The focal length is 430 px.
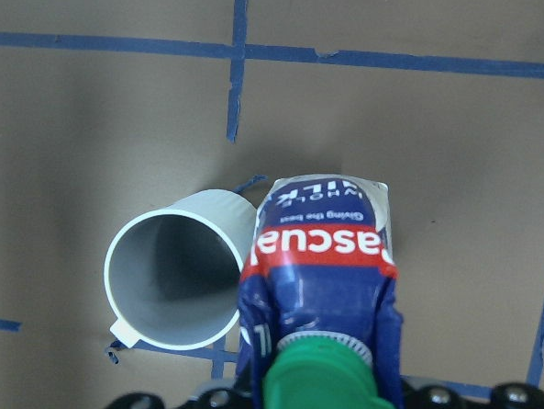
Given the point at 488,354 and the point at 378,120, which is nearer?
the point at 378,120

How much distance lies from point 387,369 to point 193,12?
0.271m

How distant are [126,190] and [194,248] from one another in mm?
71

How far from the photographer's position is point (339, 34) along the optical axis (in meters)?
0.292

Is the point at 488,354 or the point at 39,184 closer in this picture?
the point at 488,354

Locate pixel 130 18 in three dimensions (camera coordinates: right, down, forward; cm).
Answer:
(-10.2, -13.4, 31.0)

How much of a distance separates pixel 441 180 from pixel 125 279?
8.75 inches

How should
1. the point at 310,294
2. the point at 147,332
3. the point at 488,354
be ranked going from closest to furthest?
1. the point at 310,294
2. the point at 147,332
3. the point at 488,354

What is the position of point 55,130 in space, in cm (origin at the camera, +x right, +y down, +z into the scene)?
(-16.9, -5.7, 33.4)

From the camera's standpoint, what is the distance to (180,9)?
0.304 meters

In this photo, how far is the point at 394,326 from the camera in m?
0.136

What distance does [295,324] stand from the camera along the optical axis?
13.8cm

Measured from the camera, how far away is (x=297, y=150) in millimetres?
311

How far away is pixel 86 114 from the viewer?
328 mm

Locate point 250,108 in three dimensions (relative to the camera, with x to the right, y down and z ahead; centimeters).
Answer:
(-1.5, -6.9, 31.0)

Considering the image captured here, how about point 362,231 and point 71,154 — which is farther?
point 71,154

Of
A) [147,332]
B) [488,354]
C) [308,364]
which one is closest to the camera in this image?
[308,364]

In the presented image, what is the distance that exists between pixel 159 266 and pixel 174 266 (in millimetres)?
20

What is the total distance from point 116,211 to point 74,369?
5.91 inches

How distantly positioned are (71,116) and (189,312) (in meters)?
0.177

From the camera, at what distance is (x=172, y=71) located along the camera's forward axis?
0.313m

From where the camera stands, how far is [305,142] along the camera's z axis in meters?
0.310

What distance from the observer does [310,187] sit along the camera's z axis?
18.0 centimetres
